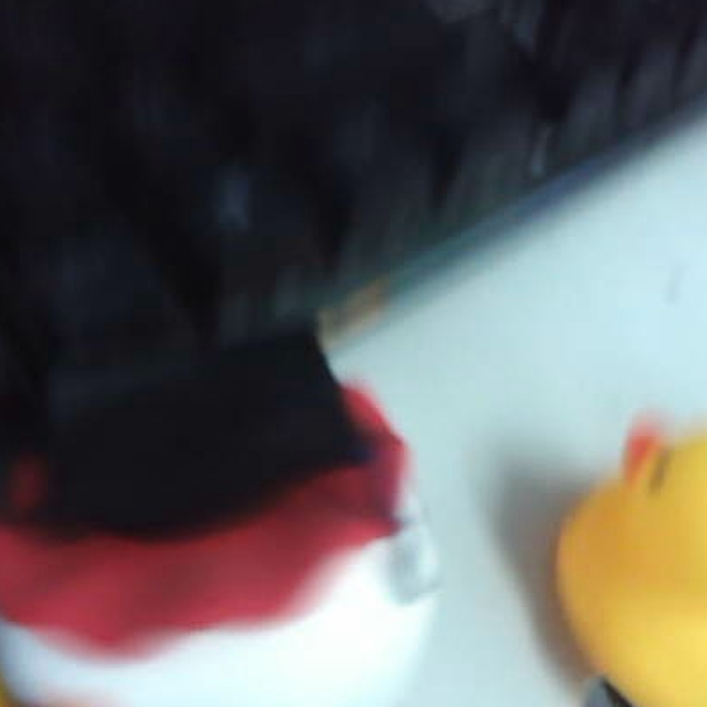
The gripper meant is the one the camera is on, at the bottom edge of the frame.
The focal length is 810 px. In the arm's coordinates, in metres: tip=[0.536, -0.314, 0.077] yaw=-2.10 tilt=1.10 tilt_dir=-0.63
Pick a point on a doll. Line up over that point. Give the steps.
Doll: at (211, 652)
Where the gripper would land: (269, 690)
Offset right in the picture ≈ -0.008 m
Offset up in the picture ≈ 0.001 m
Picture right, in the arm's axes = (cos(yaw), sin(yaw)) = (cos(-2.10), sin(-2.10)) = (-0.505, -0.863)
Picture up, in the arm's axes = (-sin(yaw), cos(yaw)) = (0.863, -0.505)
Move = offset right × picture right + offset up × picture up = -0.008 × (-0.505, -0.863) + 0.001 × (0.863, -0.505) = (0.005, 0.006) m
Goal = tip + move = (0.536, -0.314) + (0.005, 0.006) = (0.541, -0.308) m
Distance to move = √(0.005² + 0.006²) = 0.008 m
Lined up already (within 0.02 m)? 0.008 < 0.02, so yes
